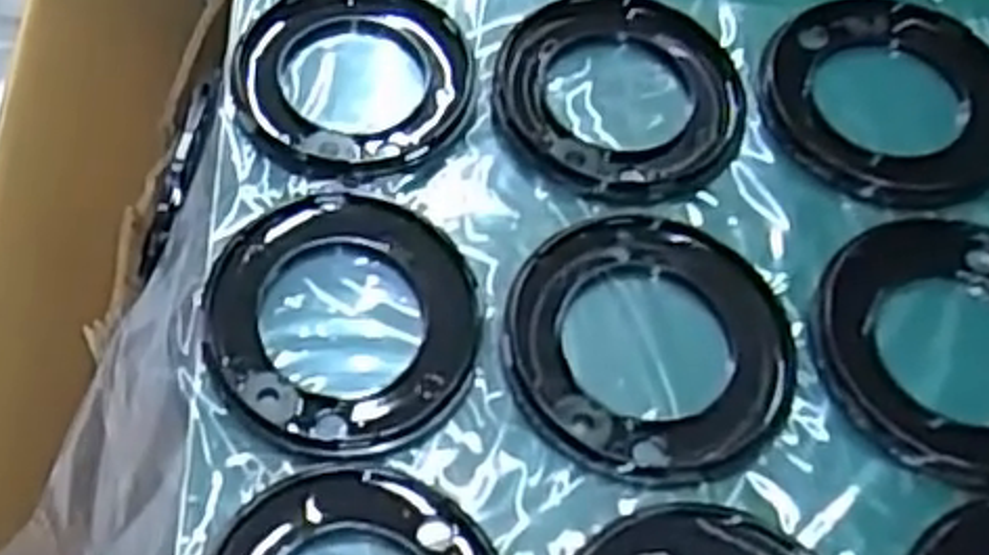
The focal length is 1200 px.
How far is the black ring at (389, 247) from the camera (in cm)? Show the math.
Opposite edges: (201, 326), (481, 326)
Actual span ≈ 7.9 cm
Span in the image = 481 − 201 = 280 px
Depth = focal length × actual span ÷ span in the image = 1200 × 7.9 ÷ 280 = 33.9 cm
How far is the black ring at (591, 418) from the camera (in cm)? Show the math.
Opposite edges: (504, 350), (793, 350)
Actual span ≈ 8.0 cm
Span in the image = 793 − 504 = 289 px
Depth = focal length × actual span ÷ span in the image = 1200 × 8.0 ÷ 289 = 33.2 cm
